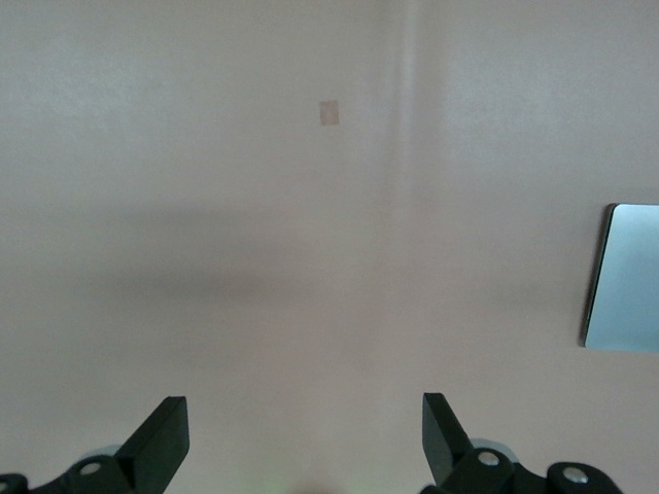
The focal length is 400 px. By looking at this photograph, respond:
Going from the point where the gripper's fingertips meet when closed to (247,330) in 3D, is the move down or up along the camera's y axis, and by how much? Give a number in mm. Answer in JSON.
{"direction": "down", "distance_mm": 52}

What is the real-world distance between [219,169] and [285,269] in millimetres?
158

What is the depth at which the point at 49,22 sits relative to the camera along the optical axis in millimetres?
479

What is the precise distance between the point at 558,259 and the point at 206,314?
498 mm

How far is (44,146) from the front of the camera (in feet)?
1.691

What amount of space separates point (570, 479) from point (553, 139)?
19.91 inches

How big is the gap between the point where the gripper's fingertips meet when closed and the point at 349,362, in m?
0.434

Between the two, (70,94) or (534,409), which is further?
(534,409)

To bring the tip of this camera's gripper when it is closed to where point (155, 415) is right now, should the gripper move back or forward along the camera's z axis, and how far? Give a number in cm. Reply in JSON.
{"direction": "back", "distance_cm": 3.3}

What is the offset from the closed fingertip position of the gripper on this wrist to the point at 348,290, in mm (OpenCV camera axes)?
(32, -8, 392)

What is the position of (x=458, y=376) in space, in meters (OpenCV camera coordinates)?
(0.187, 0.185, 0.591)

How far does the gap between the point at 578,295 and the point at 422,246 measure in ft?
0.773

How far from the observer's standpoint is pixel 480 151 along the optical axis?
50.6 centimetres

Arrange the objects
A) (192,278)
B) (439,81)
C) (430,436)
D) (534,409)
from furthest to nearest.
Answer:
(534,409), (192,278), (439,81), (430,436)

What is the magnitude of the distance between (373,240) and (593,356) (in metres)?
0.373

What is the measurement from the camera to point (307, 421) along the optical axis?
613mm

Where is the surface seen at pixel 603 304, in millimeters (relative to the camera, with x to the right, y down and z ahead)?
(382, 74, 558)

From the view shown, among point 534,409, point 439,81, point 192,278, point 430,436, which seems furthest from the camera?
point 534,409

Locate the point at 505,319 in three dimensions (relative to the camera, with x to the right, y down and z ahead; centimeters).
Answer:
(24.6, 9.7, 56.8)

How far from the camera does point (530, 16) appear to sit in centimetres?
46.8

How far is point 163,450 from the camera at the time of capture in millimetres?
129

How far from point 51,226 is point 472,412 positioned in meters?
0.663

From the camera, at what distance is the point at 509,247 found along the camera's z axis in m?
0.540

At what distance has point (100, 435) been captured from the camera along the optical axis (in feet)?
2.040

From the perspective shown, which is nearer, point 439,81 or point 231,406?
point 439,81

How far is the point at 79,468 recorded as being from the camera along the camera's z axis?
0.103m

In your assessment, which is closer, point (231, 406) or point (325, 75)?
point (325, 75)
